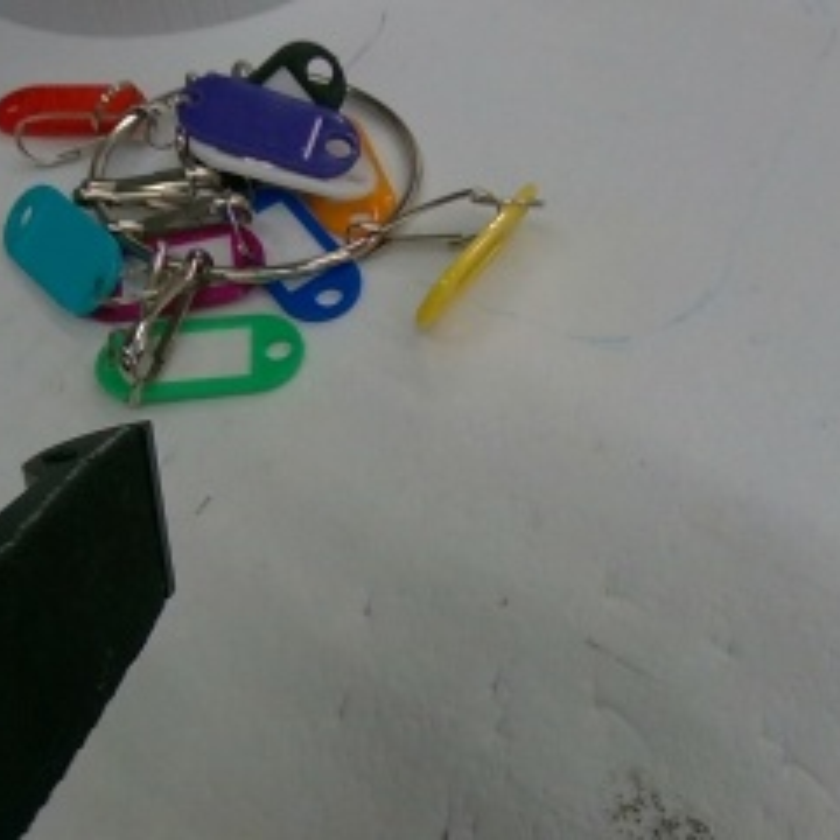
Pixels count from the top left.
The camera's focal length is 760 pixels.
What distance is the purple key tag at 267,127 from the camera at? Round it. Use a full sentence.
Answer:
The depth of the purple key tag at 267,127 is 0.19 meters.
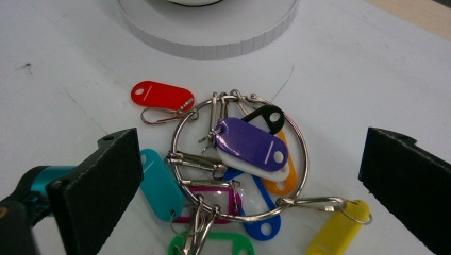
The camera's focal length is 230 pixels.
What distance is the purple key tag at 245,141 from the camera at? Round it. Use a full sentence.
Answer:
The depth of the purple key tag at 245,141 is 0.13 meters.
